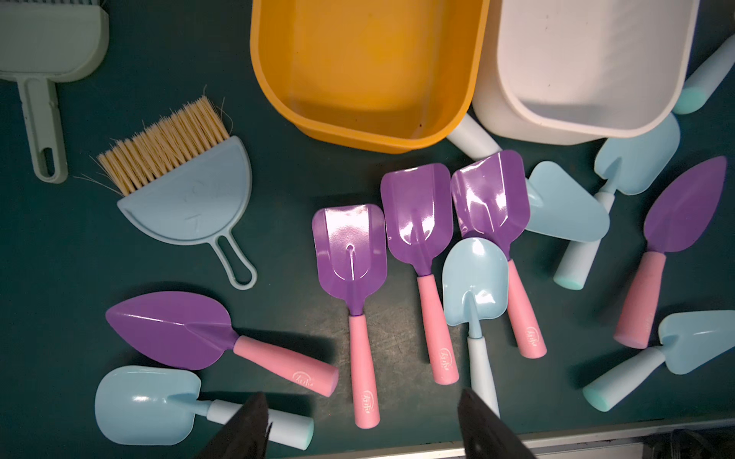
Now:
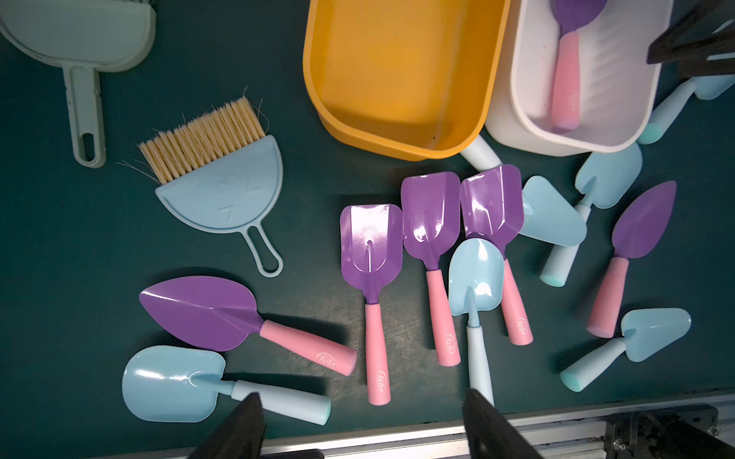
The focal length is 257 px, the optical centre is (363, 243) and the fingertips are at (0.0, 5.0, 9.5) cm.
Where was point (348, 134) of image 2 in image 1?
[316, 130]
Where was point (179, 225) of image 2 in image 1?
[145, 238]
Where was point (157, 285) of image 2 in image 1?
[124, 302]
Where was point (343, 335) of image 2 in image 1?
[327, 350]
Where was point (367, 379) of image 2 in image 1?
[353, 399]
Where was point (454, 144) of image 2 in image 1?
[437, 130]
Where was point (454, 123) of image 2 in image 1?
[440, 107]
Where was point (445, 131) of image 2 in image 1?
[431, 116]
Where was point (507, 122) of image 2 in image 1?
[498, 110]
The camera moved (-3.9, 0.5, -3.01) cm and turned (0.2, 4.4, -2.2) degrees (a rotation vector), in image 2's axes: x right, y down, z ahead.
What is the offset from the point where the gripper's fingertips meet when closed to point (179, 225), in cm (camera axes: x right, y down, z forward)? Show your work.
In image 1: (145, 238)
Lens distortion: small
With the camera's turn undone = (145, 238) rotated by (-0.2, -4.4, 2.2) degrees = (109, 229)
Disparity in x = 109 - 179 = -70 px
Pixels from centre = 109 - 363 = -254 px
Depth = (focal length × move right - pixels from centre × move ahead) / disparity = (257 × (-3.9) - (-254) × (-3.01)) / (-70) = (-1002.3 - 764.54) / (-70) = -1766.84 / (-70) = 25.2 cm
Right of the camera = (x - centre x) × depth / focal length = (179 - 363) × 25.2 / 257 = -18.0 cm
Down from the camera = (y - centre y) × depth / focal length = (225 - 243) × 25.2 / 257 = -1.8 cm
From the fingertips = (right, down, depth) - fingertips = (-18.0, -1.8, 25.2) - (0.0, 5.0, 9.5) = (-18.0, -6.8, 15.7) cm
Is that point where the fingertips would close? no
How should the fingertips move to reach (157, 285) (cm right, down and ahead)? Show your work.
In image 1: (124, 302)
Lens distortion: small
With the camera's turn undone = (124, 302) rotated by (-0.2, -4.4, 2.2) degrees = (82, 297)
Disparity in x = 82 - 157 = -75 px
Pixels from centre = 82 - 363 = -281 px
Depth = (focal length × move right - pixels from centre × move ahead) / disparity = (257 × (-3.9) - (-281) × (-3.01)) / (-75) = (-1002.3 - 845.81) / (-75) = -1848.11 / (-75) = 24.6 cm
Right of the camera ≈ -19.7 cm
Down from the camera ≈ 3.8 cm
From the fingertips = (right, down, depth) - fingertips = (-19.7, 3.8, 24.6) - (0.0, 5.0, 9.5) = (-19.7, -1.2, 15.1) cm
Is that point where the fingertips would close? no
